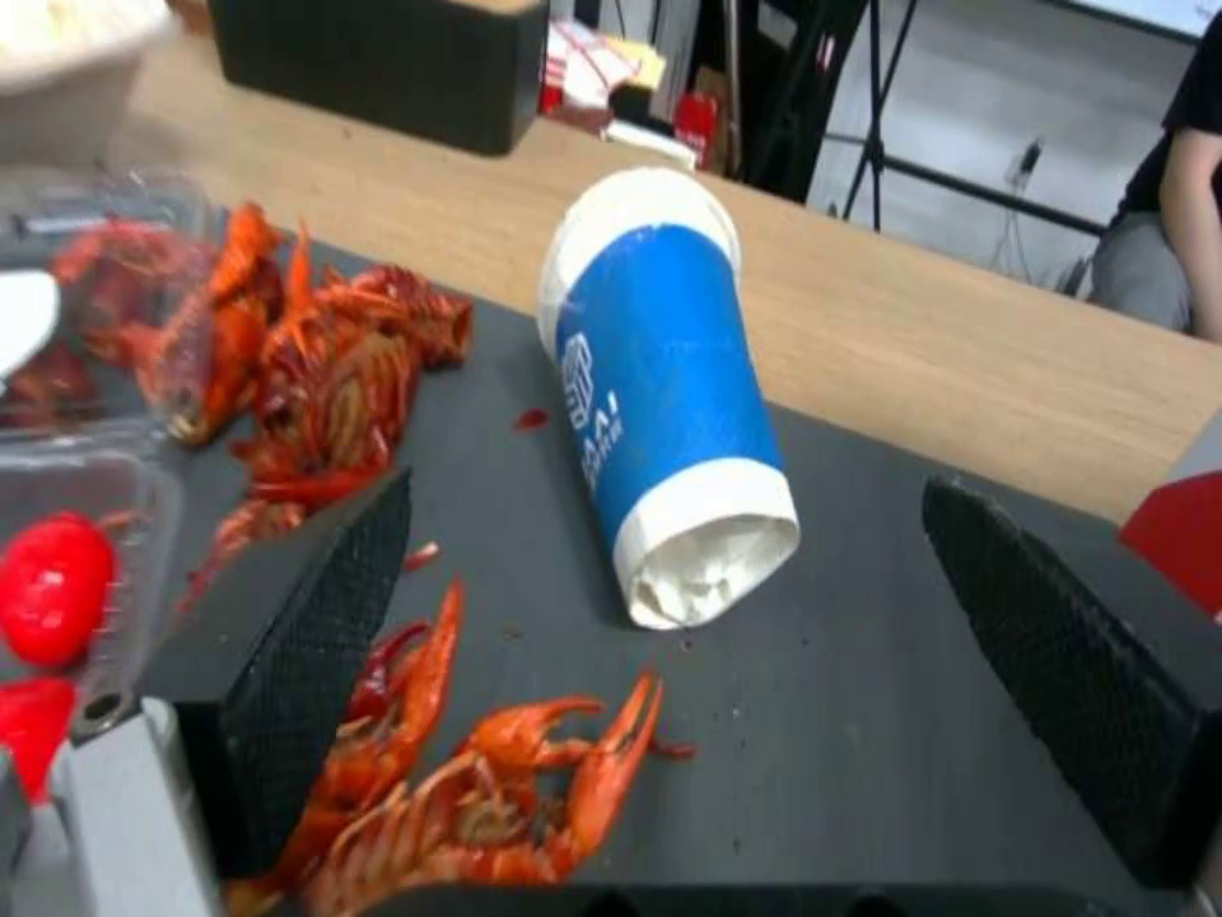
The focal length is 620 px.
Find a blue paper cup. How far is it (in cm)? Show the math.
Pixel: (642, 335)
Opposite edges: (570, 417), (755, 378)
Span in pixels = √((755 - 570)² + (417 - 378)²) = 189 px
Actual span ≈ 7.2 cm
Depth = focal length · actual span / span in pixels = 620 · 7.2 / 189 = 23.6 cm
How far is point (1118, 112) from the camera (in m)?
2.053
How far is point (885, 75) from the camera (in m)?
2.046
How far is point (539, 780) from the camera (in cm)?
18.0
